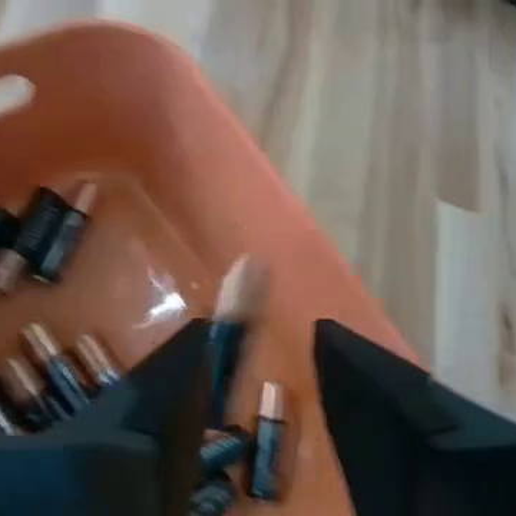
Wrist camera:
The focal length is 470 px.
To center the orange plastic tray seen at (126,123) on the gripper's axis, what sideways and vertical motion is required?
left 2.1 in, up 1.7 in
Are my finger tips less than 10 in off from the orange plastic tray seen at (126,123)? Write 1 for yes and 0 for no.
1
